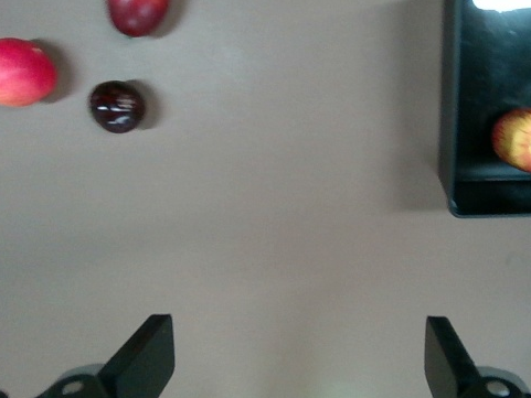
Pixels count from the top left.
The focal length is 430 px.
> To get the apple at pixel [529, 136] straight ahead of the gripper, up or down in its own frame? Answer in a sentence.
To aim directly at the apple at pixel [529, 136], the end effector must shift, in its own frame, up.
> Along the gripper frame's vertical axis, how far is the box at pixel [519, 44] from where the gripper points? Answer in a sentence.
The TCP, moving up or down in the gripper frame to center on the box at pixel [519, 44], needs to go 18.3 cm up.
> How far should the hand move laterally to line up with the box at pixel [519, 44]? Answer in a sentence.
Centering the tool tip on the box calls for a sideways translation of 22.8 cm right.
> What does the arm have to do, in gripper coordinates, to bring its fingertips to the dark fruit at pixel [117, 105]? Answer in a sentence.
Using the gripper's own axes, the move from the fingertips to the dark fruit at pixel [117, 105] is 22.3 cm left, 11.4 cm up and 32.2 cm forward.
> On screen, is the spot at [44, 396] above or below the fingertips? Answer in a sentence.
In the 2D image, the spot at [44, 396] is below the fingertips.
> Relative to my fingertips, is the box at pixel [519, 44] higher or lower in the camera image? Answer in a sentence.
The box at pixel [519, 44] is higher in the camera image.
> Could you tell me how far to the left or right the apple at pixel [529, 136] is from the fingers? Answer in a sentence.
The sideways correction needed to align the end effector with the apple at pixel [529, 136] is 22.2 cm right.
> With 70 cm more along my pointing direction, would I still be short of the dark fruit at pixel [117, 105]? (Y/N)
N
